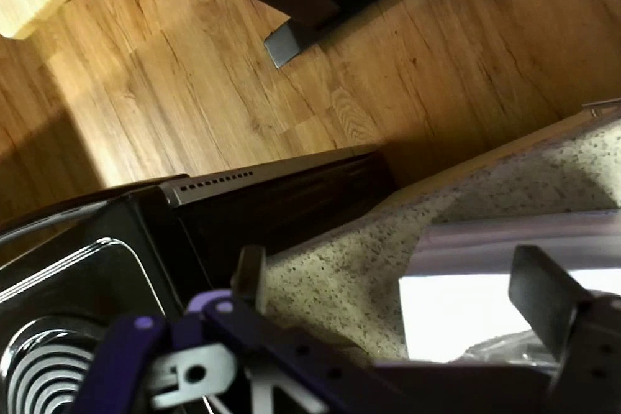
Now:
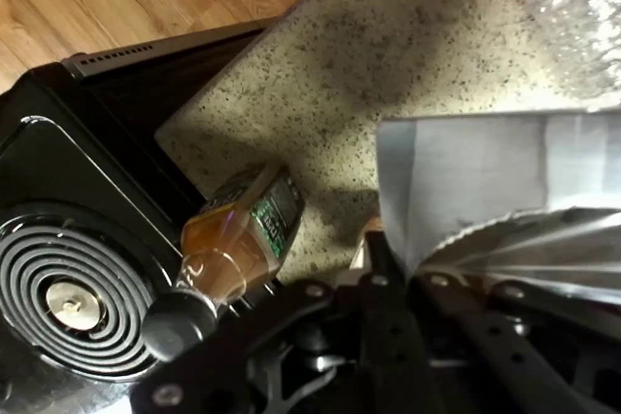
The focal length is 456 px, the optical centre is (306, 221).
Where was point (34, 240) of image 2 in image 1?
[67, 360]
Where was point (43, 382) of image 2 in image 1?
out of view
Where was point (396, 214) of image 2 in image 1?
moved
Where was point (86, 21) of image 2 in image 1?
[190, 105]
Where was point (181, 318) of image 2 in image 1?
out of view
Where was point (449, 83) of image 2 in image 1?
hidden
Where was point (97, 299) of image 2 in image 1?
out of view
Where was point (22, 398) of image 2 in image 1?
out of view
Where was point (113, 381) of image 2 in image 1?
out of view
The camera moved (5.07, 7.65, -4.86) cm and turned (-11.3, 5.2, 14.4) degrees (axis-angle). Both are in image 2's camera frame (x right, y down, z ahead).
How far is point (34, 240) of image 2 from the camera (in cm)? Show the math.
Match in image 1: (67, 360)
Lens distortion: small
Corrected for the turn = (67, 360) rotated by (11.3, -5.2, -14.4) degrees = (58, 330)
Parallax in y = 330 - 240 = 90 px
Pixels from centre = 330 - 221 = 109 px
Depth = (focal length * move down - pixels from centre * move ahead) / parallax = (456 * 7.65 - 109 * (-4.86)) / 90 = (3488.4 - (-529.74)) / 90 = 4018.14 / 90 = 44.6 cm
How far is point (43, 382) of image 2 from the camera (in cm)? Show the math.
Match in image 1: out of view, so can't triangulate
Depth ~ 56.9 cm
